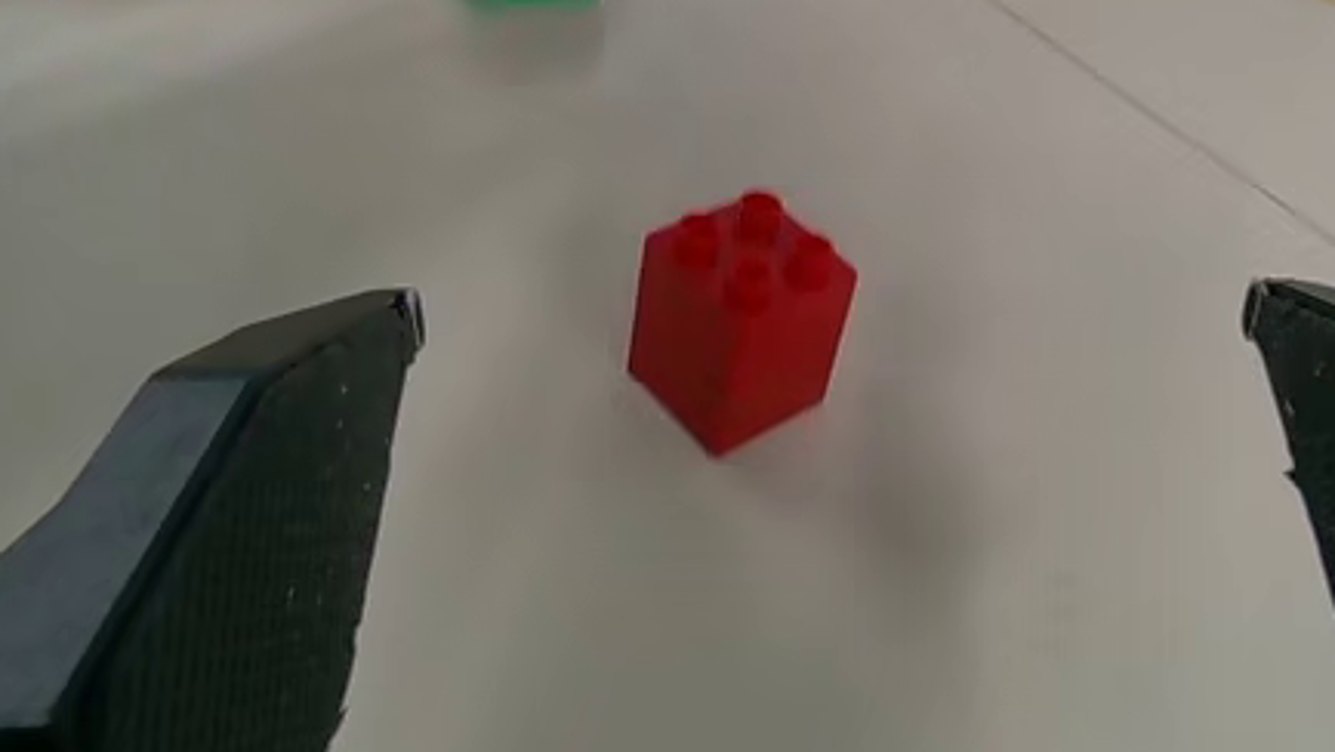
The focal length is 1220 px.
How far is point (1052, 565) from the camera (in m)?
0.24
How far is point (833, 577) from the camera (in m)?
0.23
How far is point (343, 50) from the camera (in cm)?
34.1
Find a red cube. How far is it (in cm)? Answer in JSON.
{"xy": [735, 315], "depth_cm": 23.0}
